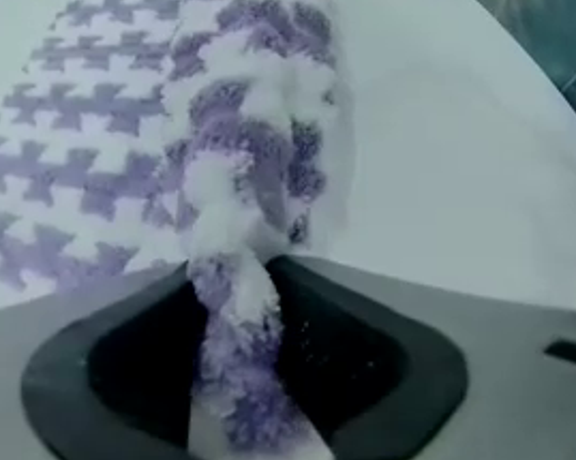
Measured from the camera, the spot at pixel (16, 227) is 17.8 centimeters away.
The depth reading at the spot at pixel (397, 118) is 18.6 centimeters.
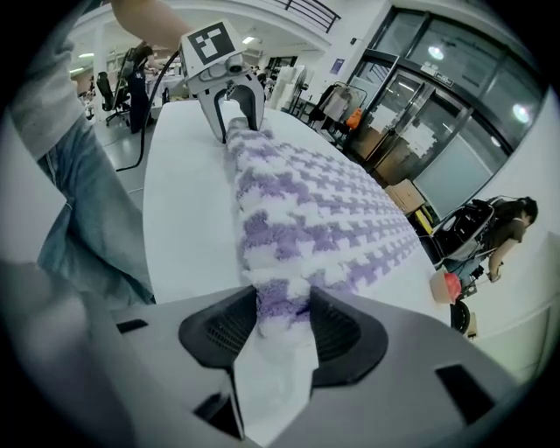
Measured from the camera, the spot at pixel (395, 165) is 211.1 centimeters away.
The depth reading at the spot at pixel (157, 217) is 11.0 centimeters.
